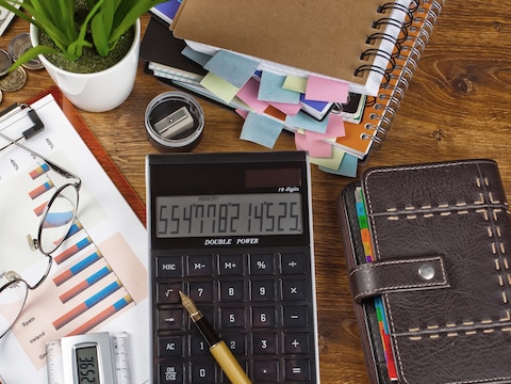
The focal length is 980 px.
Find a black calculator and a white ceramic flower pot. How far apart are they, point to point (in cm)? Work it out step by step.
Black calculator: at (233, 288), depth ≈ 63.3 cm
White ceramic flower pot: at (97, 82), depth ≈ 62.6 cm
Offset in the image plane ≈ 15.8 cm
Depth offset = 63.3 − 62.6 = 0.7 cm
Straight-line distance = √(offset in the image plane² + depth offset²) = √(15.8² + 0.7²) = 15.8 cm
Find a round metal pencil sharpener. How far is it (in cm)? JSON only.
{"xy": [174, 122], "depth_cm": 66.4}
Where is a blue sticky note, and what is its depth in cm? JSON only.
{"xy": [232, 67], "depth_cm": 64.3}
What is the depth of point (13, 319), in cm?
65.4
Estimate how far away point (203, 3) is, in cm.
64.1
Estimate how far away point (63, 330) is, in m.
0.654
